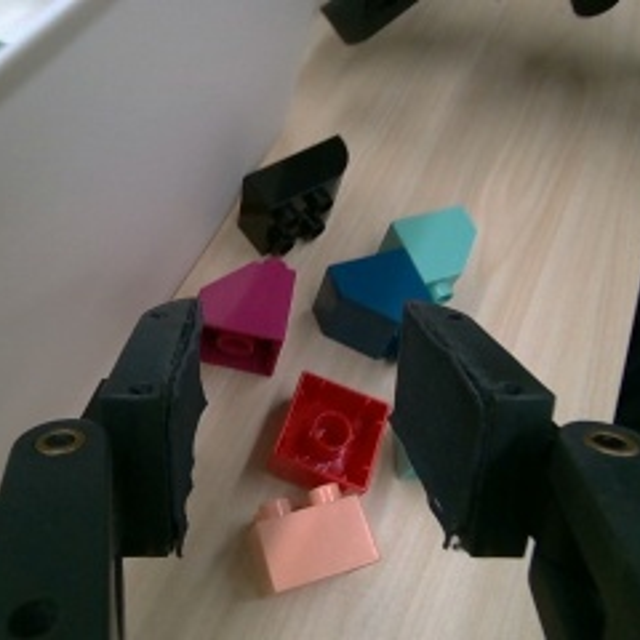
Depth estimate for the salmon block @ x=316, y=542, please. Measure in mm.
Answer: 162 millimeters
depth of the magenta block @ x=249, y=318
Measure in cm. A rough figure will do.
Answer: 19 centimeters
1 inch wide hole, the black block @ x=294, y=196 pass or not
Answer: no
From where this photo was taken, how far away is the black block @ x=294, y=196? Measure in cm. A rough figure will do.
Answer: 22 centimeters
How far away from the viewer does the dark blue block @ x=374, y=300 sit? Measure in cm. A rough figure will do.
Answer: 20 centimeters
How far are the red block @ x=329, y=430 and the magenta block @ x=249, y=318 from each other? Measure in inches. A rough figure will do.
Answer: 2 inches
